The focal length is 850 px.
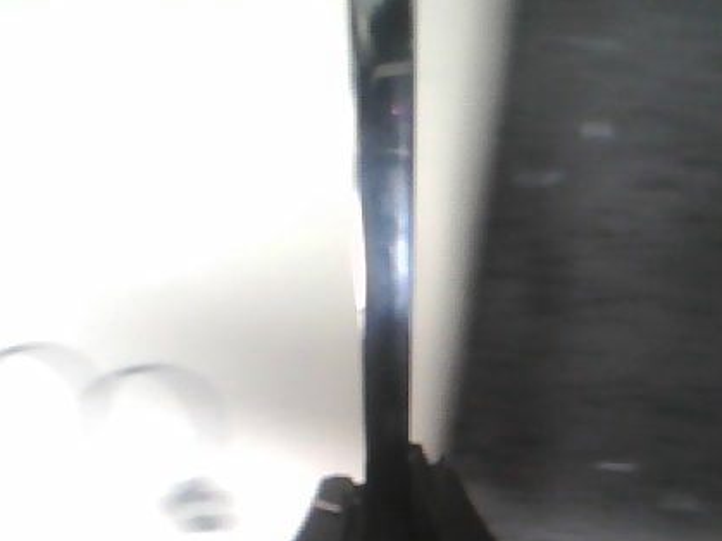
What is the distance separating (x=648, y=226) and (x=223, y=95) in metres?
0.076

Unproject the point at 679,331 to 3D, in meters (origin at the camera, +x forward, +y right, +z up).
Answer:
(0.150, 0.057, -0.011)

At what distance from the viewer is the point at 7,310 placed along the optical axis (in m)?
0.156

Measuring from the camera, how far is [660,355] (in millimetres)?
151

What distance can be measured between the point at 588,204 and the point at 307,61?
0.054 m

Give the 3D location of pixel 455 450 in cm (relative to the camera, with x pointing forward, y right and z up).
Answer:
(15.7, 1.8, -3.4)

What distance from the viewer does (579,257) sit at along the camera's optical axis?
14.9 cm

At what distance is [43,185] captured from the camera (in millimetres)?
151

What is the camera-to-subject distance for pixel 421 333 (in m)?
0.150

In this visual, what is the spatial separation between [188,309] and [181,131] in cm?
3.1

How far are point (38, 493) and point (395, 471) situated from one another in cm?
8.3

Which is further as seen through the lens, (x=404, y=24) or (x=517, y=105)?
(x=517, y=105)

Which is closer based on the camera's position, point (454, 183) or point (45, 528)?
point (454, 183)

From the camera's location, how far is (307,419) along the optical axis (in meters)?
0.156

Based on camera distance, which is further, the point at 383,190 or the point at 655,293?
the point at 655,293

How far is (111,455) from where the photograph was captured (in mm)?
160

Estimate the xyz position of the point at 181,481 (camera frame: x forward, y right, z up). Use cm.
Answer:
(16.1, -3.4, -4.0)

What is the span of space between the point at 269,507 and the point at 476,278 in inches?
2.31

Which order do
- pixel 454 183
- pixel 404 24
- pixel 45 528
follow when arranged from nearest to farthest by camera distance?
1. pixel 404 24
2. pixel 454 183
3. pixel 45 528

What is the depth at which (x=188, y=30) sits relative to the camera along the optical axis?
0.144 meters

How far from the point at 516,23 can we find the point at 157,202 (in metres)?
0.068

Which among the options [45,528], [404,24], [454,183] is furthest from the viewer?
[45,528]

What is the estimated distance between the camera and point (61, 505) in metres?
0.163
